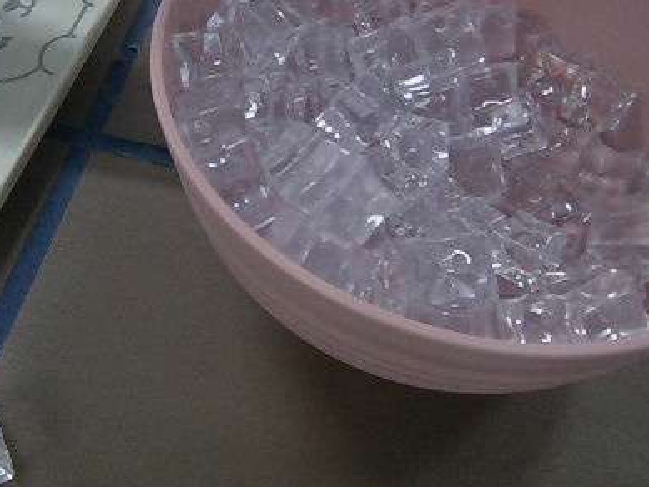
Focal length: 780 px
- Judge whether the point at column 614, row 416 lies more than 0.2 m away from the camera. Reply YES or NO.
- YES
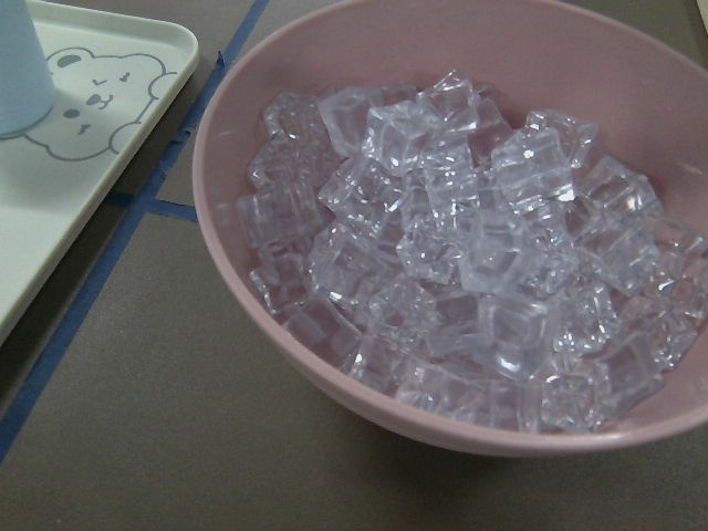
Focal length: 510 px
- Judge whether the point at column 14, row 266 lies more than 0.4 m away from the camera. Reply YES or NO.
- NO
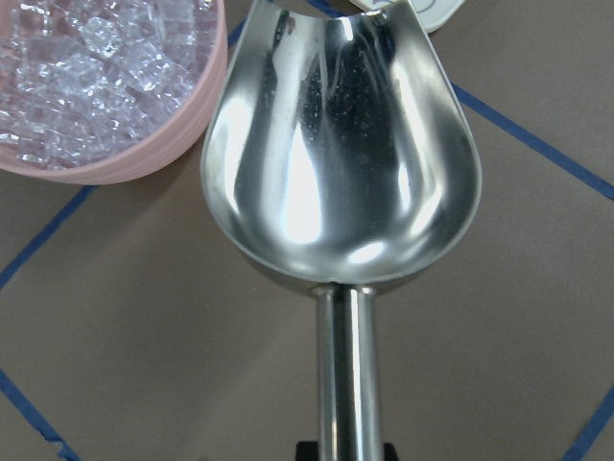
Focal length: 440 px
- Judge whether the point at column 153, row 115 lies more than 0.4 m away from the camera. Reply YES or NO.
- NO
